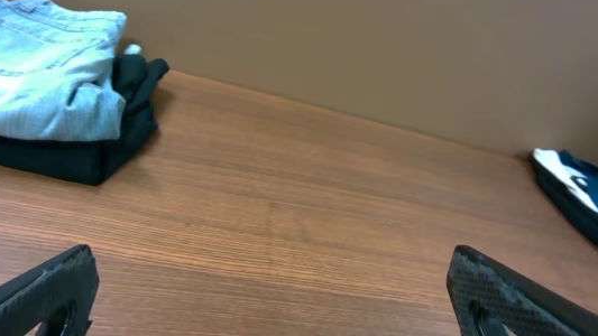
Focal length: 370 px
What's the approach distance from the fingertips to the black garment at pixel (76, 161)? In cm, please. -> about 20.7cm
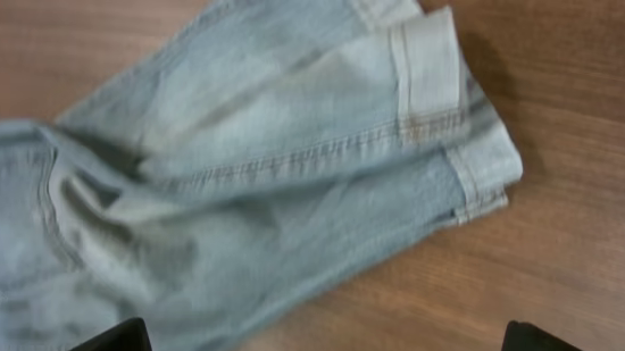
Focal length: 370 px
What's the approach distance from the fingertips to the denim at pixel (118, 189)? In cm, please. -> about 19.6cm
